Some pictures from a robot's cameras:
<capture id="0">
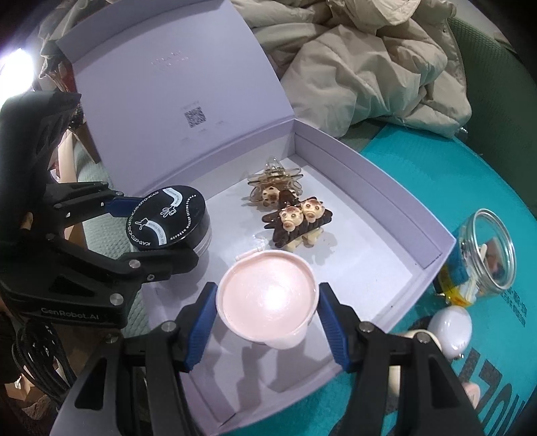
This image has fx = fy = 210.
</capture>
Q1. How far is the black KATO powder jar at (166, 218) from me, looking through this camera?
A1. Maybe 133mm.

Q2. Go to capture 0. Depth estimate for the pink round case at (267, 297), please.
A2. 106mm.

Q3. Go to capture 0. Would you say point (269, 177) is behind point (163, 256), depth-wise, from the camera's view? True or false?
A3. true

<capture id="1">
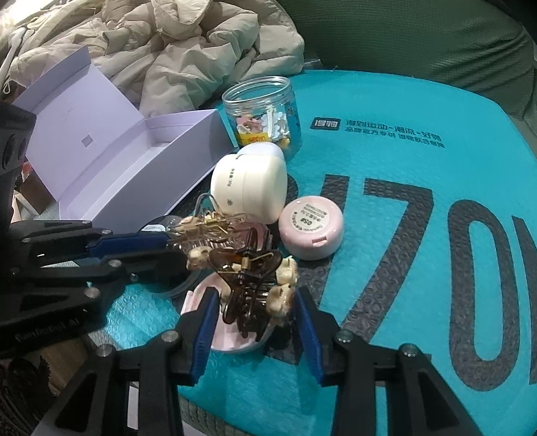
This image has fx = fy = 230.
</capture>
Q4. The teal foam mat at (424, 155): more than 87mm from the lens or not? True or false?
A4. true

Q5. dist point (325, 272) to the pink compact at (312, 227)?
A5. It comes to 33mm.

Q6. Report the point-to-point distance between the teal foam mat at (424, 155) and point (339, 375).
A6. Around 245mm, point to point.

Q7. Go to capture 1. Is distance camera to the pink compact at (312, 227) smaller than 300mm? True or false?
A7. true

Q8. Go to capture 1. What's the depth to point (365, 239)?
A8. Depth: 162mm.

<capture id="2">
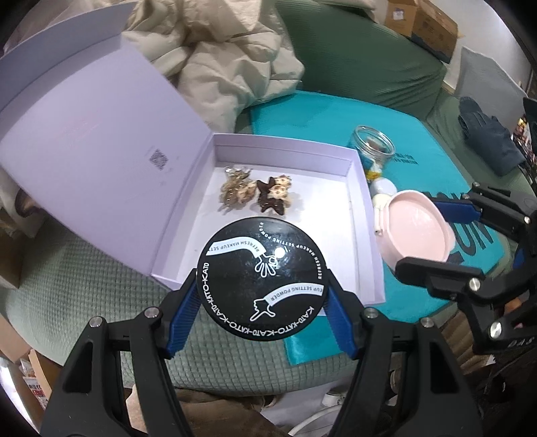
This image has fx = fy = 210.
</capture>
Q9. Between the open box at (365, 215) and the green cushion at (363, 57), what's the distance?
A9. Approximately 603mm.

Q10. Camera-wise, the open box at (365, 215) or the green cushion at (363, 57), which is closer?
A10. Looks like the open box.

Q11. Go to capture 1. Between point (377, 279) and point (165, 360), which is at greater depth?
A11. Point (377, 279).

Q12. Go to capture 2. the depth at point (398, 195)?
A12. Somewhere near 105mm.

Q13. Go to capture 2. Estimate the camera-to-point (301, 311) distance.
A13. Estimated at 83mm.

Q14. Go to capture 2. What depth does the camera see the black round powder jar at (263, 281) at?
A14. It's roughly 88mm from the lens.

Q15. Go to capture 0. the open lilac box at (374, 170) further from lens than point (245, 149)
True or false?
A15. false

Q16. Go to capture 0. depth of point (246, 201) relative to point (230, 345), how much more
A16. It's 78mm deeper.

